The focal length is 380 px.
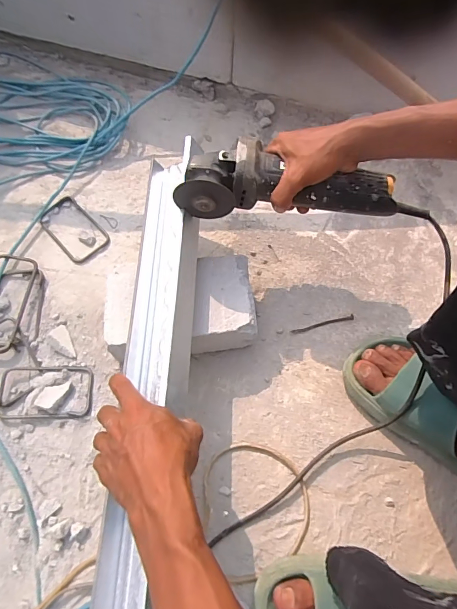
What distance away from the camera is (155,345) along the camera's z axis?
0.468m

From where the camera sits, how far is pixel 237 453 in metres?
0.502

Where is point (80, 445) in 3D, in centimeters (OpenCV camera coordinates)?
(-19.5, 18.5, 50.1)

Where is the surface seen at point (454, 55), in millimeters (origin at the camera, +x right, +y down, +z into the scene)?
(350, -387, 591)

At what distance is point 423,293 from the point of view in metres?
0.604

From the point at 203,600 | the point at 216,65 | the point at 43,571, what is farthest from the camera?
the point at 216,65

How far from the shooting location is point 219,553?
17.93 inches

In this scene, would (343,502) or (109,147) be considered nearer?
(343,502)

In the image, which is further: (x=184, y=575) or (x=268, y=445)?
(x=268, y=445)

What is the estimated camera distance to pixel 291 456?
0.504 metres

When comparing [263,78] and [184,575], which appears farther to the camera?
[263,78]

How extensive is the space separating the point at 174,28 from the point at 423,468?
2.642 feet

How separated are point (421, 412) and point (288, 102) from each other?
0.603 metres

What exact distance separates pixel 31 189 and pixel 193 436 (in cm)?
54.7

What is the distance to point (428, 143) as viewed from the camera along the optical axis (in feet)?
1.336

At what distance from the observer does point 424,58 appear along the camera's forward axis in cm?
61.0

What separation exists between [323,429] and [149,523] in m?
0.300

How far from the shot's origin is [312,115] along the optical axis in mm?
740

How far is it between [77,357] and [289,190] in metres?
0.370

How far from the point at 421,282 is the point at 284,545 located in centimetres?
43.4

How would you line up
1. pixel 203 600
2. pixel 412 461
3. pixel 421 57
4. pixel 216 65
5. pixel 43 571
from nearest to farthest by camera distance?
pixel 203 600 < pixel 43 571 < pixel 412 461 < pixel 421 57 < pixel 216 65

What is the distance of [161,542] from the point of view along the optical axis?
10.73 inches

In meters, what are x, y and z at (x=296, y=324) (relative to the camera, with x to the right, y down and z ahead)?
(0.102, 0.030, 0.574)
